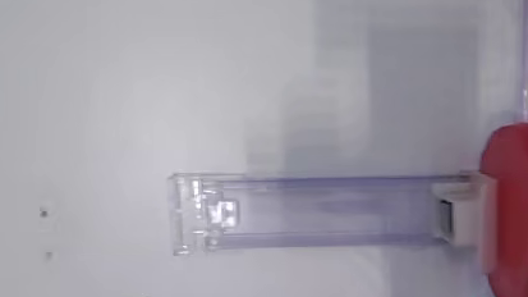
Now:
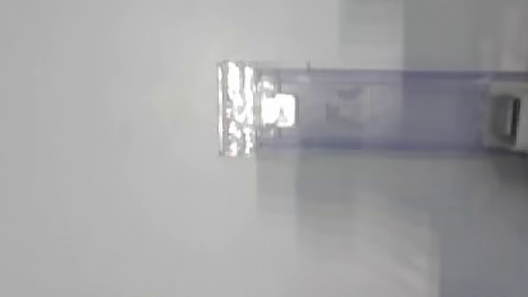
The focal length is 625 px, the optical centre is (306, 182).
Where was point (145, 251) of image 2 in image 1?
out of view
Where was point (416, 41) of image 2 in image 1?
out of view
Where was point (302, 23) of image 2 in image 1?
out of view
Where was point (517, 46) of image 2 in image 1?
out of view
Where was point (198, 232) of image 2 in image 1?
out of view
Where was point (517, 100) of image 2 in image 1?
out of view
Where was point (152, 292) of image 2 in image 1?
out of view
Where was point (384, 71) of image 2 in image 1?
out of view
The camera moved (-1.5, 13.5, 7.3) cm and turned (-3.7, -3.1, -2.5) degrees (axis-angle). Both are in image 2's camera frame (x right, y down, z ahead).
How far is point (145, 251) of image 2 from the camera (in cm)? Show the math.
Same point in image 1: out of view, so can't triangulate
Depth by eye ≈ 27.6 cm
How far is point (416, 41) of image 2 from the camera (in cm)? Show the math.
Same point in image 1: out of view, so can't triangulate
Depth by eye ≈ 25.2 cm
